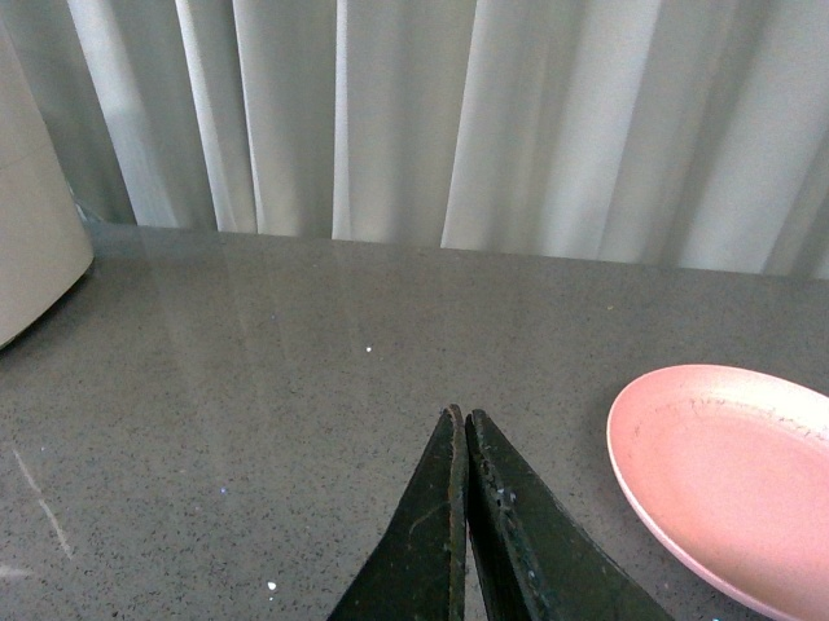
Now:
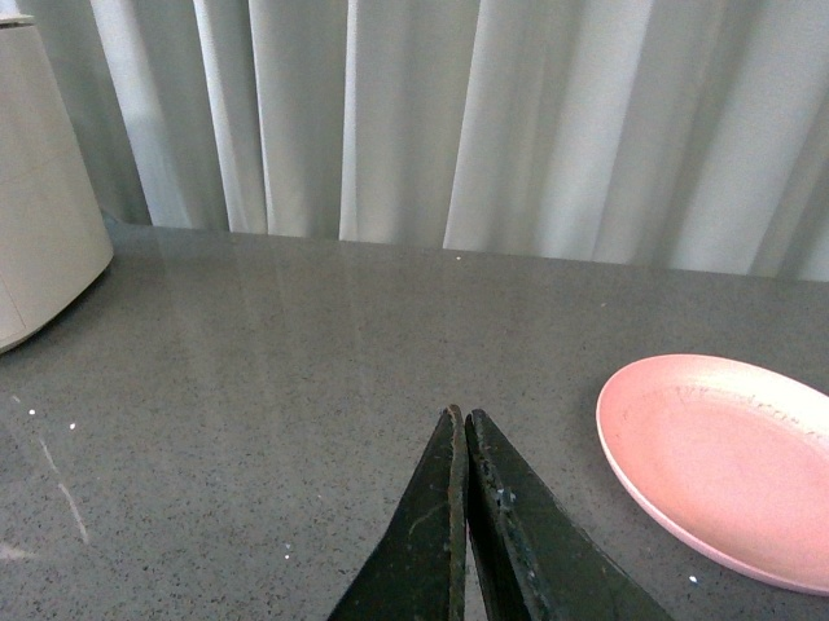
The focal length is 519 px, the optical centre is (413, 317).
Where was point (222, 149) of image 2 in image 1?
[207, 145]
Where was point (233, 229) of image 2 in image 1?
[221, 228]
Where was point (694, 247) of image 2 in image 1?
[705, 245]
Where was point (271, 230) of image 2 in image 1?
[261, 229]
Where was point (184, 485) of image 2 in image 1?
[161, 516]
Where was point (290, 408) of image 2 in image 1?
[278, 426]
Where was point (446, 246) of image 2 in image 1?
[444, 245]
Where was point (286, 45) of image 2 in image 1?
[272, 34]
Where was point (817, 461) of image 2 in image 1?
out of view
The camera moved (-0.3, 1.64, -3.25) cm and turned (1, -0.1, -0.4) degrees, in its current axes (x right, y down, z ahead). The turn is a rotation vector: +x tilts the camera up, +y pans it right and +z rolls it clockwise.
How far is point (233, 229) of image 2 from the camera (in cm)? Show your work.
Same point in image 1: (221, 228)
Lens distortion: small
With the camera's turn undone = (221, 228) rotated by (-1, 0.1, 0.4) degrees = (223, 236)
Disparity in x = 223 − 233 = -10 px
Pixels from centre = 223 − 413 = -190 px
Depth = (focal length × move right − pixels from centre × move ahead) ÷ disparity = (519 × (-0.3) − (-190) × (-3.25)) ÷ (-10) = (-155.7 − 617.5) ÷ (-10) = -773.2 ÷ (-10) = 77.3 cm
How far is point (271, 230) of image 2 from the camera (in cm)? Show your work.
Same point in image 1: (261, 229)
Lens distortion: small
With the camera's turn undone = (261, 229) rotated by (-1, 0.1, 0.4) degrees = (263, 237)
Disparity in x = 263 − 271 = -8 px, too small to triangulate
Estimated depth ≈ 77.1 cm
